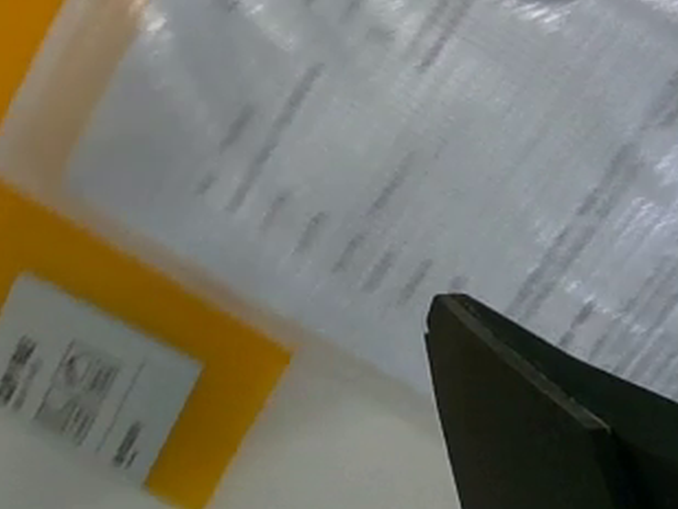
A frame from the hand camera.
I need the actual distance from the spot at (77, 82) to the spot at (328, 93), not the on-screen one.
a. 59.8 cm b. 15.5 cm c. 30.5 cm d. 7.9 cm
d
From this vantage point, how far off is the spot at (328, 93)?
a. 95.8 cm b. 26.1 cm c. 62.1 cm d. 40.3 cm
b
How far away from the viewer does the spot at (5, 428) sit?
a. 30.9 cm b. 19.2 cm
a
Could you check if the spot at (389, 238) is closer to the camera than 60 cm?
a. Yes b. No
a
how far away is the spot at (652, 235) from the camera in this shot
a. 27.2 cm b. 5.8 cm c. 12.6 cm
a
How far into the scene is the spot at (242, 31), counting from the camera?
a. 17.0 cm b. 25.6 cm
b
